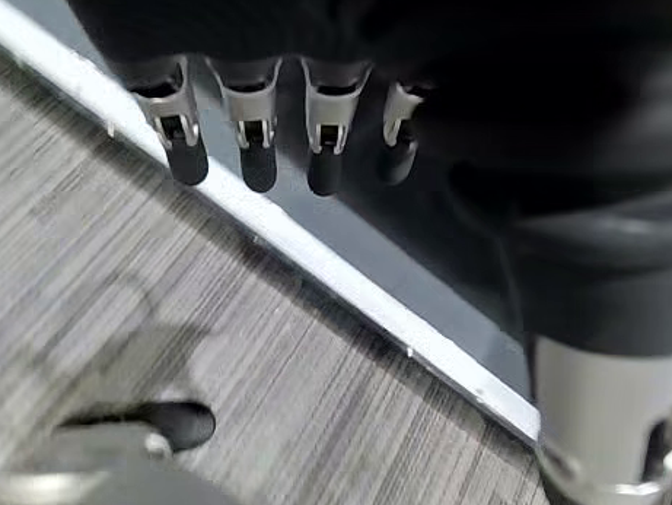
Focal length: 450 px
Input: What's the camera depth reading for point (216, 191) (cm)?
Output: ~54.1 cm
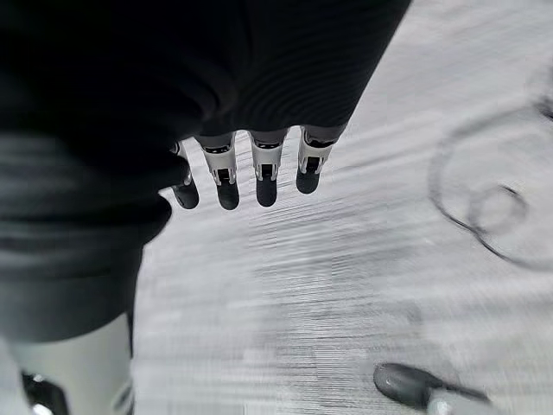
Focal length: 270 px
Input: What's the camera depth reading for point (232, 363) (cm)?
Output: ~74.3 cm
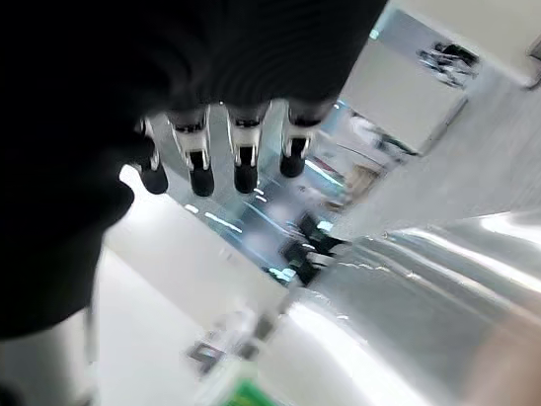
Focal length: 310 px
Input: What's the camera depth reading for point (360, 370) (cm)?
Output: ~28.1 cm
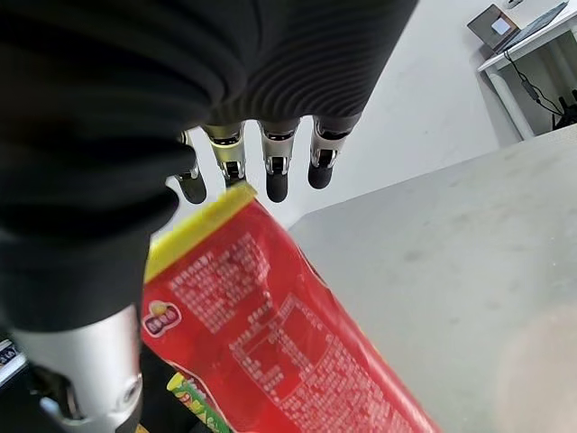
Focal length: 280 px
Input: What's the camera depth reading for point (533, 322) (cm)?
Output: ~25.0 cm
